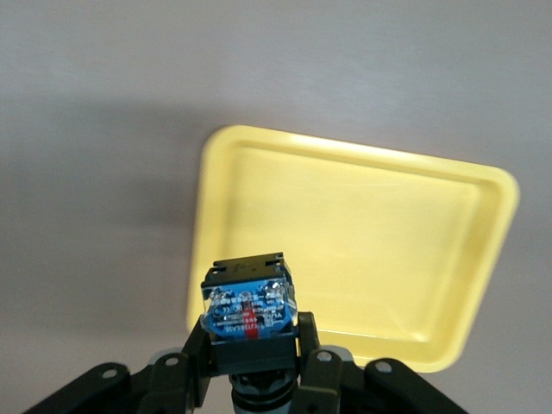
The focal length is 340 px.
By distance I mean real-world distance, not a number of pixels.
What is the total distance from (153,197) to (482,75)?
1.220 feet

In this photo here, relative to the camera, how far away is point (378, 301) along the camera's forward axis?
0.415 metres

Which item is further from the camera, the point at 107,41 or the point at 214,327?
the point at 107,41

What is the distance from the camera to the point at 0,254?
38.3cm

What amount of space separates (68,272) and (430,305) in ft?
1.459

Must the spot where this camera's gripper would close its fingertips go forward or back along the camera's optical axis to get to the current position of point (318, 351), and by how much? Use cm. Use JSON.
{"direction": "back", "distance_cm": 4.4}

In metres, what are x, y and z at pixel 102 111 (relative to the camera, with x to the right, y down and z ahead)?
(-0.182, -0.100, 0.343)

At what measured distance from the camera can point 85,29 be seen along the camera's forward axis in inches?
12.63

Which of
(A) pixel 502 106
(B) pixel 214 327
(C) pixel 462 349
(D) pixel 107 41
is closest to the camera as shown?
(B) pixel 214 327

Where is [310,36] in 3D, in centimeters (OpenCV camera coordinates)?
(3.2, -17.0, 32.8)

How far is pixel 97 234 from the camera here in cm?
37.9

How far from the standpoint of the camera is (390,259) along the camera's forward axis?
15.69 inches

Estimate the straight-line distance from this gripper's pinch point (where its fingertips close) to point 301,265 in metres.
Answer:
0.238

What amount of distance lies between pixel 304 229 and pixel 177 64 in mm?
220

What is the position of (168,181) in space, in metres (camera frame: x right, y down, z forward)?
(-0.120, -0.029, 0.365)

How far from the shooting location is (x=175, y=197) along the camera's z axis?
36.9 centimetres

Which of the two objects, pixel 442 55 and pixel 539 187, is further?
pixel 539 187

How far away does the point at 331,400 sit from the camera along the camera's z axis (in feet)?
0.286

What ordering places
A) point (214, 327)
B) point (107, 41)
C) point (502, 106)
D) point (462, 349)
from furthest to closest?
point (462, 349) > point (502, 106) > point (107, 41) > point (214, 327)

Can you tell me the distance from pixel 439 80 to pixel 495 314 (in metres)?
0.301

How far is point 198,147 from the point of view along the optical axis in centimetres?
35.5

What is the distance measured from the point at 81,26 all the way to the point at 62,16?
1.8 centimetres

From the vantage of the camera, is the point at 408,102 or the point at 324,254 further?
the point at 324,254

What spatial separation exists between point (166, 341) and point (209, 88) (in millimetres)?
312

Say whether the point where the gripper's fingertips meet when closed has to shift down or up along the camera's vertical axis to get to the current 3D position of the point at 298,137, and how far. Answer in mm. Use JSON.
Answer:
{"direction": "up", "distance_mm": 130}

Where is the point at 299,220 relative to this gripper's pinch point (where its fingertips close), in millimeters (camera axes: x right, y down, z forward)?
(36, -46, 219)

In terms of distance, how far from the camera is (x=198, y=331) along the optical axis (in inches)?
5.49
